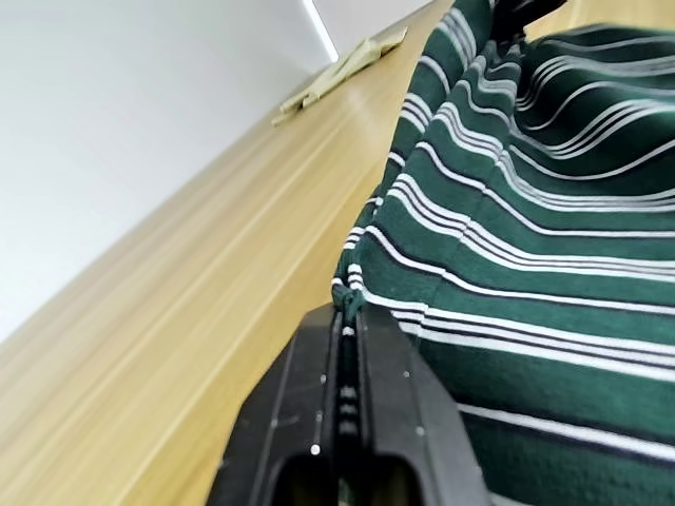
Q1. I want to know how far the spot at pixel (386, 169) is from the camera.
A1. Maybe 11.8 centimetres.

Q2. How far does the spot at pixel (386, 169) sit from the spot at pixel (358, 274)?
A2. approx 4.7 centimetres

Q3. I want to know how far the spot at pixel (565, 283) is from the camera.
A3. It's roughly 9.3 centimetres from the lens.

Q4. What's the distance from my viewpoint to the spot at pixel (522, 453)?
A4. About 6.7 centimetres.

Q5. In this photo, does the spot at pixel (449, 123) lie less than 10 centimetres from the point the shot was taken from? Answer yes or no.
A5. no

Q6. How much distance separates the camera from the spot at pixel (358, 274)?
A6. 9.5 centimetres.

